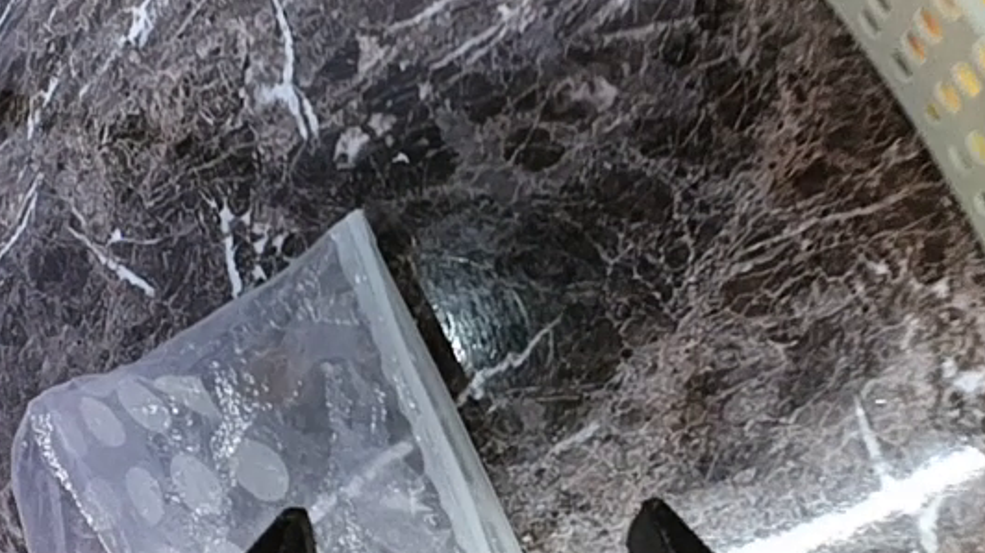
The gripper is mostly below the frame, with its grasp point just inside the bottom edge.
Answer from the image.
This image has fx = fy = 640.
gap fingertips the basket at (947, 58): 13.6 centimetres
